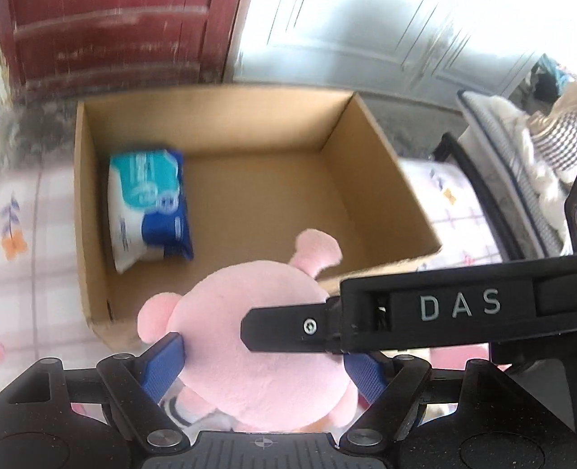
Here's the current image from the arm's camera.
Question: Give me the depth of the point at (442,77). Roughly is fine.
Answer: 135 centimeters

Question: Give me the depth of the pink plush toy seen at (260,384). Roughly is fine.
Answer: 14 centimeters

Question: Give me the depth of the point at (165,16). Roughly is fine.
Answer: 81 centimeters

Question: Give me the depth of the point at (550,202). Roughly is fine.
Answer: 48 centimeters

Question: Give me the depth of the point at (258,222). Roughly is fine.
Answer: 37 centimeters

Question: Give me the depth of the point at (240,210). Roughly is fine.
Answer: 38 centimeters

